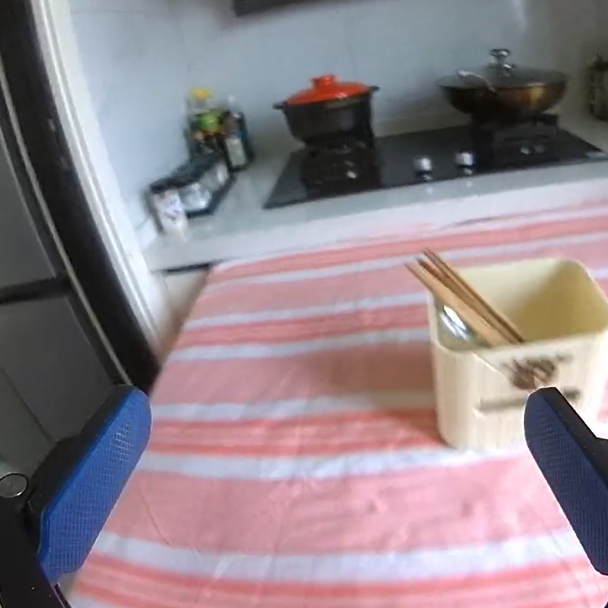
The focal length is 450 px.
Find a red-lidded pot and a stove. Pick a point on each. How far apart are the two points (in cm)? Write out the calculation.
Red-lidded pot: pixel (332, 108), depth: about 93.0 cm
Stove: pixel (364, 163), depth: about 98.9 cm
Offset in the image plane: about 13.3 cm
Depth offset = 98.9 - 93.0 = 5.9 cm
Total distance = sqrt(offset in the image plane^2 + depth offset^2) = sqrt(13.3^2 + 5.9^2) = 14.5 cm
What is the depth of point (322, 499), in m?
0.367
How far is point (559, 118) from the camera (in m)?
1.143
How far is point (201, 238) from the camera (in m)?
0.834
